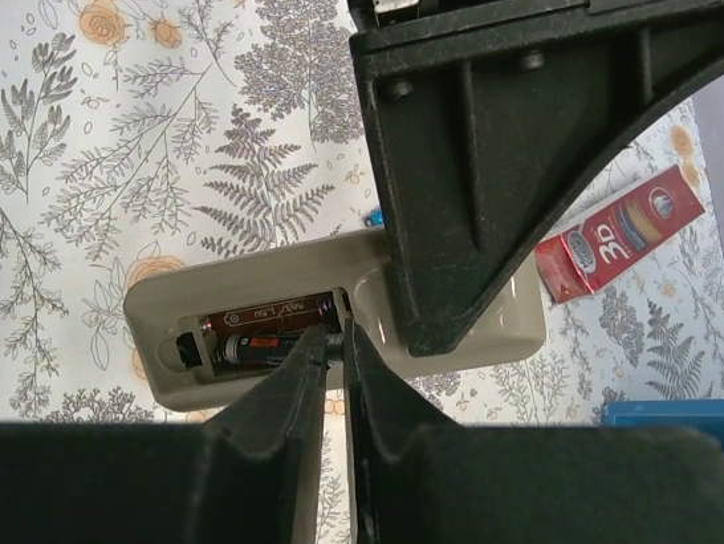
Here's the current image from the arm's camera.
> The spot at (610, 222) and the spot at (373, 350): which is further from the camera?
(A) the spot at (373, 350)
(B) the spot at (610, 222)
B
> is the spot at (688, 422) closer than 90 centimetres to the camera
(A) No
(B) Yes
B
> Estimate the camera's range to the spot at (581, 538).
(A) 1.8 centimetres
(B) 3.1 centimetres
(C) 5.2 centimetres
B
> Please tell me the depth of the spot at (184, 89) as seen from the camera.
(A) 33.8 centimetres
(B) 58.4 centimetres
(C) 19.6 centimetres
A
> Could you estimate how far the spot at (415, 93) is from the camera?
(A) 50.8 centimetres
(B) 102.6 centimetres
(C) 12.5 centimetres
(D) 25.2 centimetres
C
